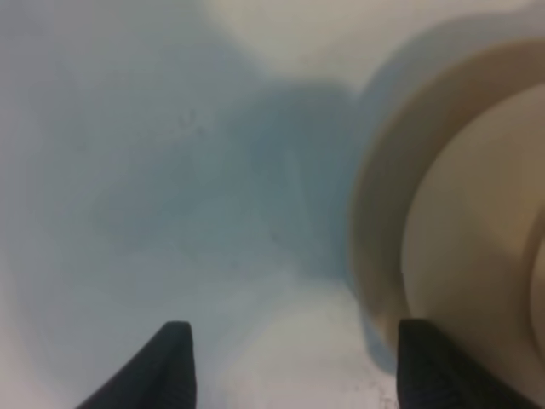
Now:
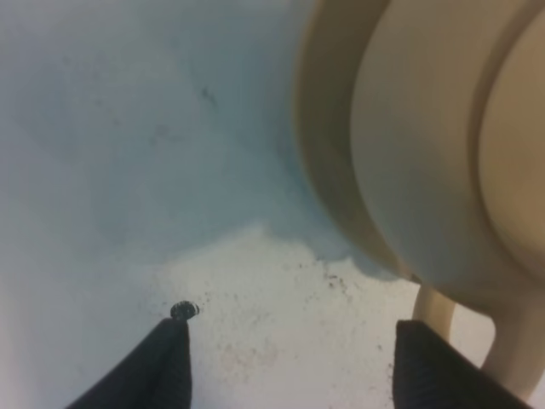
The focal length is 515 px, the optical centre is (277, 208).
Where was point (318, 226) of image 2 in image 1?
[362, 356]
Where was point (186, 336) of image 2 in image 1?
on the gripper
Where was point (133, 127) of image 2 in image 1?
[199, 265]
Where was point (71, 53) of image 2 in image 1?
[153, 204]
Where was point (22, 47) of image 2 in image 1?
[112, 199]
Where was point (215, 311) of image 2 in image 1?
out of view
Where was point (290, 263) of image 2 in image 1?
[336, 391]
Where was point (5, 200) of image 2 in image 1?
[84, 327]
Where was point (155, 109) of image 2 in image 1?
[219, 250]
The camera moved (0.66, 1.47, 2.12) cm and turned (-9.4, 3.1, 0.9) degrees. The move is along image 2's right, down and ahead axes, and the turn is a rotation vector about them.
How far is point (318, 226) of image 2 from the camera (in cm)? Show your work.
Same point in image 1: (362, 356)
Lens distortion: small
Without the rotation = (362, 356) rotated by (9.4, -3.1, -0.9) degrees = (333, 266)
Parallax in y = 266 - 226 = 40 px
Pixels from centre = 266 - 208 = 58 px
Depth = (focal length * move down - pixels from centre * move ahead) / parallax = (515 * 1.47 - 58 * 2.12) / 40 = (757.05 - 122.96) / 40 = 634.09 / 40 = 15.9 cm
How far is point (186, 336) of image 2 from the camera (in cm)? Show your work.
Same point in image 1: it moves with the camera, so can't triangulate
Estimated depth ~ 11.3 cm
